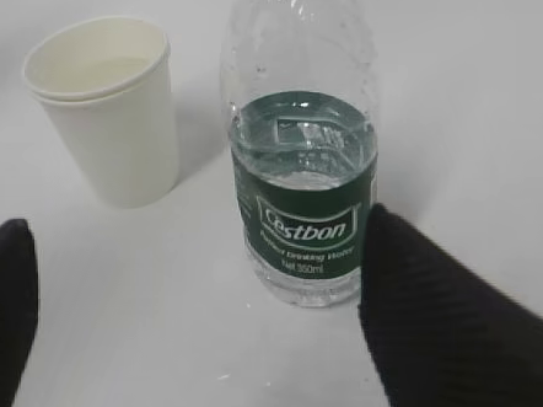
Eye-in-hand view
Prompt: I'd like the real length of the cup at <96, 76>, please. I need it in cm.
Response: Estimated 10.4 cm.

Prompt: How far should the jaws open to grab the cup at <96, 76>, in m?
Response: Somewhere near 0.062 m.

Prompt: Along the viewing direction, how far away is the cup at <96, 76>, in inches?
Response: The cup at <96, 76> sits about 13.6 in away.

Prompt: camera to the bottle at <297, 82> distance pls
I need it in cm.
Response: I'd estimate 20.8 cm.

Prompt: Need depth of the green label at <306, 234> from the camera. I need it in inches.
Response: It's roughly 9.2 in from the lens.

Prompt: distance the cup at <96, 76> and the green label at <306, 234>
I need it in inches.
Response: The distance is about 6.6 in.

